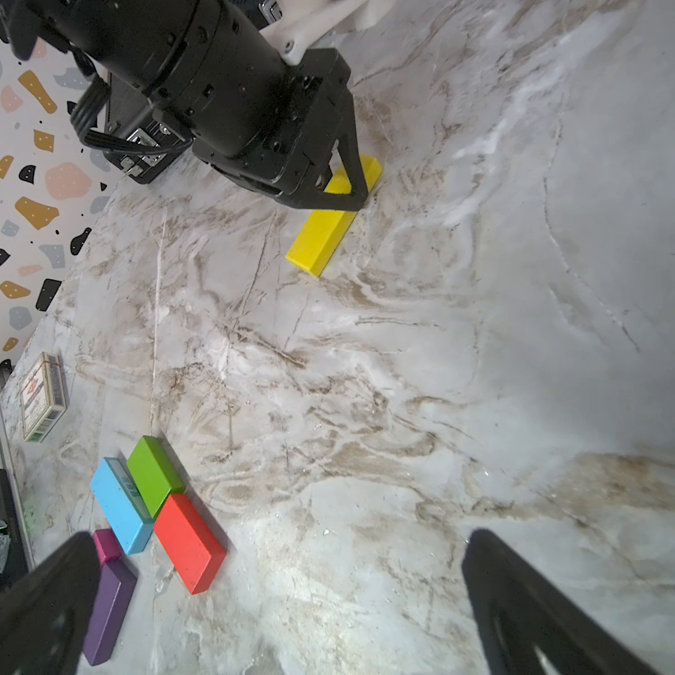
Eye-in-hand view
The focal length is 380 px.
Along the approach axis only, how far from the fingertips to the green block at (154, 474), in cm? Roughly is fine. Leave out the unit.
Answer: 16
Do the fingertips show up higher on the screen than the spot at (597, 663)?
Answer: Yes
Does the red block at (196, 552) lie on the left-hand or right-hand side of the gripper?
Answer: left
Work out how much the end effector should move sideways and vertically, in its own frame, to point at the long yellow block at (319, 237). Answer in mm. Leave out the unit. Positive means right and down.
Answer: (+24, -23)
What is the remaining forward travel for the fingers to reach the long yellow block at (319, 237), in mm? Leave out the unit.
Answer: 217
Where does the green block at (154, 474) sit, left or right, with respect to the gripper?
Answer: left
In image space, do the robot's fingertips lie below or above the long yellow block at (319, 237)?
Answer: Below
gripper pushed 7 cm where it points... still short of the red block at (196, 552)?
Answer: Yes
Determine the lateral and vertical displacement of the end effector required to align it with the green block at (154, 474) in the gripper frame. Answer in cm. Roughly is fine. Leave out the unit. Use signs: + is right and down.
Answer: (-11, +14)
